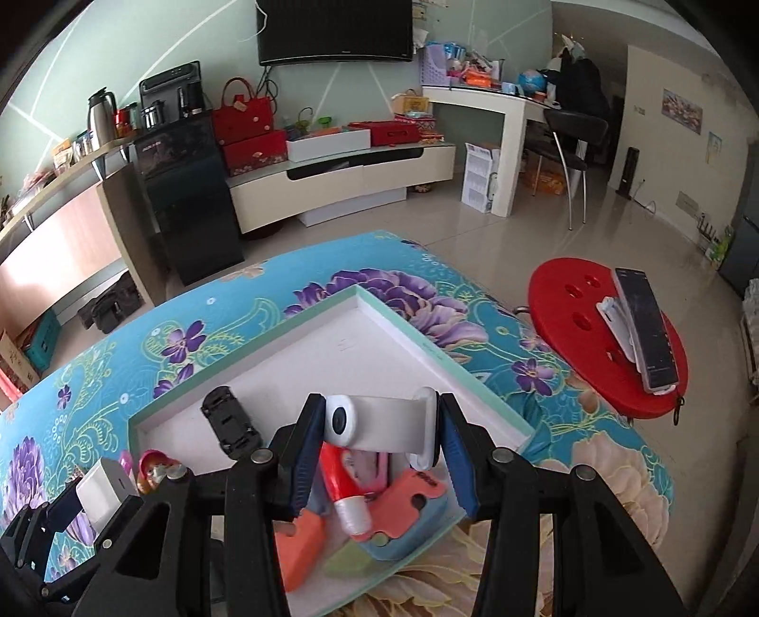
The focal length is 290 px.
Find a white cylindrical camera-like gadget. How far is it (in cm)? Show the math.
Pixel: (380, 422)
Edges: (324, 425), (436, 425)
Span in pixels = 436 − 324 = 112 px
Physical span ≈ 4.1 cm
Depth = focal length × physical span ÷ span in pixels = 290 × 4.1 ÷ 112 = 10.6 cm
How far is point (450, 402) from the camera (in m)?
0.102
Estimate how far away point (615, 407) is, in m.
0.234
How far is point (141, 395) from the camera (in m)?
0.248
